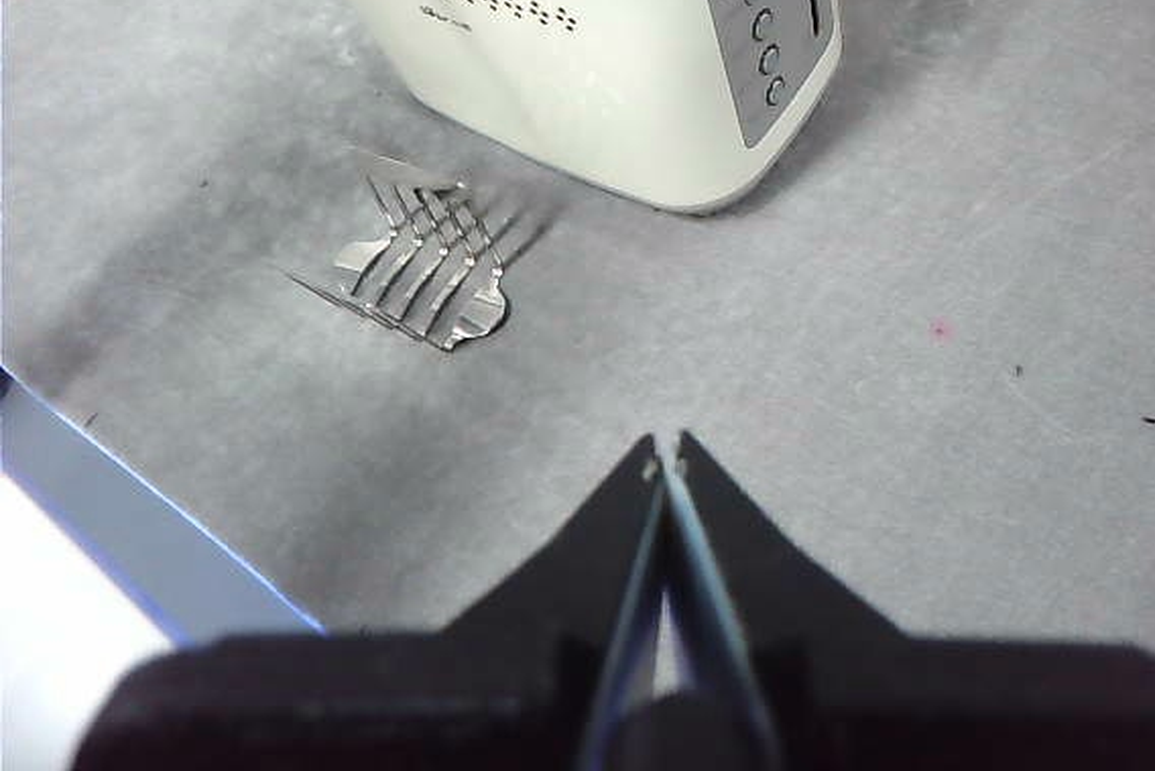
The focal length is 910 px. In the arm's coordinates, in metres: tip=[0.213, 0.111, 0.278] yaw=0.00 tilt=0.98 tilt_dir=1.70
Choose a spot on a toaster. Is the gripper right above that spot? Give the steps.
Toaster: at (625, 19)
Where the gripper would land: (793, 765)
Gap right in the image ≈ -0.038 m
Gap up in the image ≈ 0.232 m
Image right, in the arm's axes = (cos(yaw), sin(yaw)) = (cos(0.00), sin(0.00)) = (1.000, 0.000)
Image up, in the arm's axes = (-sin(yaw), cos(yaw)) = (0.000, 1.000)
Move = gap right × image right + gap up × image up = -0.038 × (1.000, 0.000) + 0.232 × (0.000, 1.000) = (-0.038, 0.232) m
New position = tip + move = (0.213, 0.111) + (-0.038, 0.232) = (0.175, 0.343) m
Length of the move = √((-0.038)² + 0.232²) = 0.235 m
Lined up (within 0.02 m)? 0.235 ≥ 0.02, so no
